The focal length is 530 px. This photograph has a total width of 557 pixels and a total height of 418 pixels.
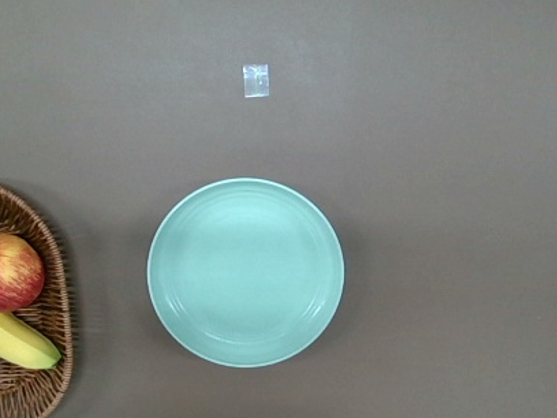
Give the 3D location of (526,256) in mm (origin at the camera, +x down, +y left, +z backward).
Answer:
(51, -261, -570)

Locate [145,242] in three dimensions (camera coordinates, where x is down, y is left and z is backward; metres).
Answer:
(0.035, 0.139, -0.542)

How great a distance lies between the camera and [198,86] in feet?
1.720

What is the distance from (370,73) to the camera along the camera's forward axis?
0.533 m

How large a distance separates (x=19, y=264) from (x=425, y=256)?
0.403 meters

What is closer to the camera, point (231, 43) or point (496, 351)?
point (231, 43)

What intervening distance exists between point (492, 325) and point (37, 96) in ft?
1.734

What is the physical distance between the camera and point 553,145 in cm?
55.6

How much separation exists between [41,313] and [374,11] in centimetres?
44.9

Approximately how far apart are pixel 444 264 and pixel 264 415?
0.258 metres

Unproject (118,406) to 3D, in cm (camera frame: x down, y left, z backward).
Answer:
(22.1, 18.0, -56.5)

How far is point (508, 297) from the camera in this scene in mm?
575

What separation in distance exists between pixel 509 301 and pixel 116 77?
46.9 centimetres

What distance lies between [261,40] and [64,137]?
215 millimetres

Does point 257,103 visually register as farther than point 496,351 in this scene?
No

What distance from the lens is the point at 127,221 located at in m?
0.538

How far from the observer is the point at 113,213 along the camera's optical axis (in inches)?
21.10

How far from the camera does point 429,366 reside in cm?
58.1

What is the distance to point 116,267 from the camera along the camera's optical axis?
0.544m

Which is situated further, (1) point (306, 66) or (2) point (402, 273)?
(2) point (402, 273)

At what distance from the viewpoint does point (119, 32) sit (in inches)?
20.16
